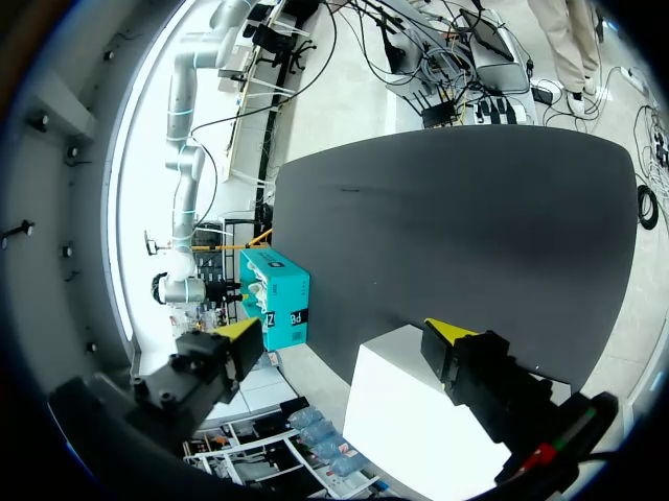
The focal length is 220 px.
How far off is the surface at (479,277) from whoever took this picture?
Approximately 12.4 inches.

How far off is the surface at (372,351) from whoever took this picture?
Approximately 12.4 inches.

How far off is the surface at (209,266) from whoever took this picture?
Approximately 103.9 inches.

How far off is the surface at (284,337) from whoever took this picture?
Approximately 28.2 inches.

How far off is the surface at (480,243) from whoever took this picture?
Approximately 12.3 inches.

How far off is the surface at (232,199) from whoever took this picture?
Approximately 121.1 inches.

